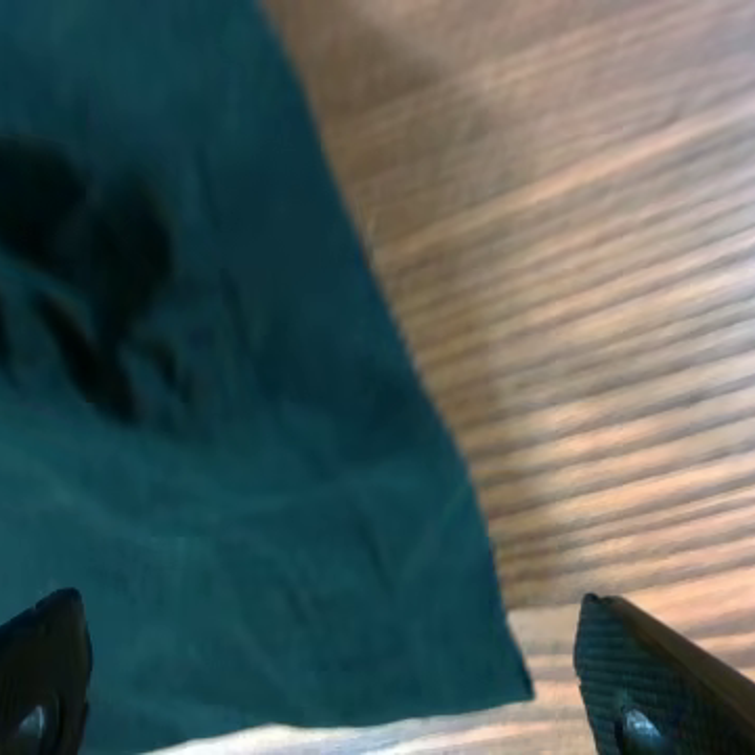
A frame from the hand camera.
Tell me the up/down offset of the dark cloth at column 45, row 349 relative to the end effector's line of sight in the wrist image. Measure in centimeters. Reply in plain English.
Shift 0.7 cm up to line up.
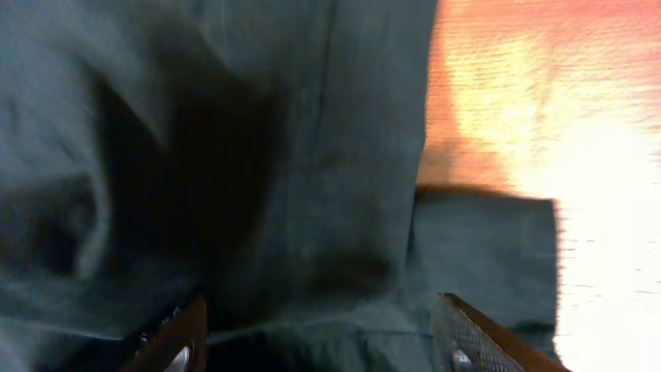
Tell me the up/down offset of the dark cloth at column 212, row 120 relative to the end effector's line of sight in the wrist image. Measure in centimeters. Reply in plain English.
Shift 3.2 cm up to line up.
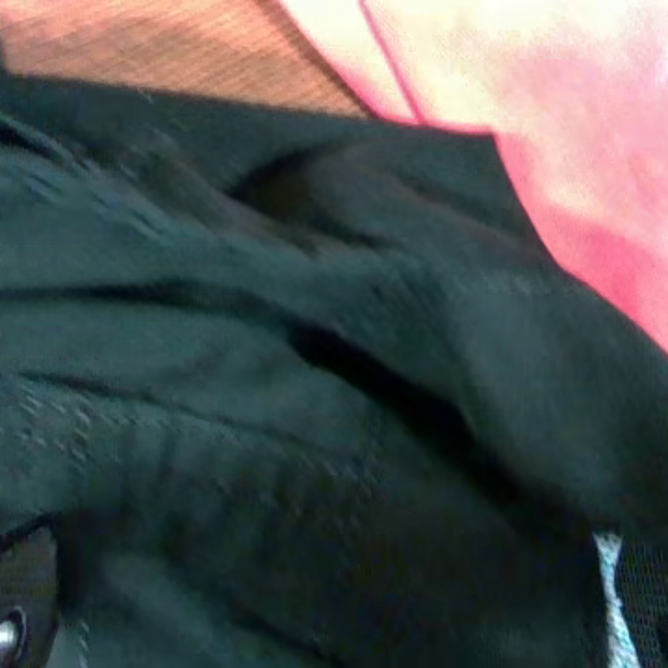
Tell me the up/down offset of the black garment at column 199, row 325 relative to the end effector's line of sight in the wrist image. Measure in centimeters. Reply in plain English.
Shift 2.6 cm up to line up.
